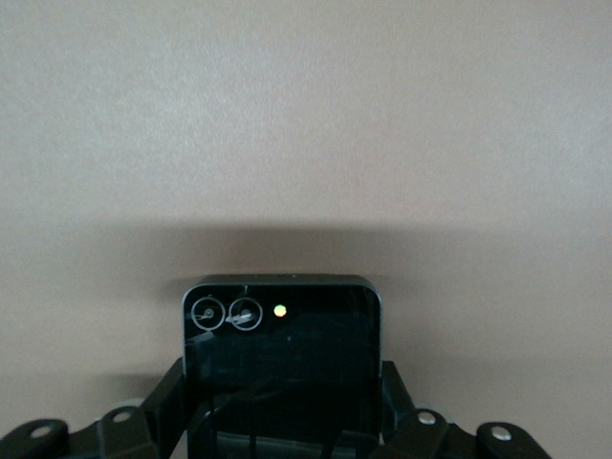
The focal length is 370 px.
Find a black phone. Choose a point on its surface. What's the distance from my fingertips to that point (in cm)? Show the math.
Where the fingertips would meet: pixel (285, 373), depth ≈ 16.4 cm
Black phone: pixel (283, 346), depth ≈ 12.6 cm
Ahead = object depth − fingertip depth = 12.6 − 16.4 = -3.8 cm
Right of the fingertips ≈ 0.2 cm
Down from the fingertips ≈ -2.4 cm
Straight-line distance = √(ahead² + right² + down²) = √((-3.8)² + 0.2² + (-2.4)²) = 4.5 cm
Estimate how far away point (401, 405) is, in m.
0.118
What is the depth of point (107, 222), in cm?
14.0
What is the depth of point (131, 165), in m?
0.138
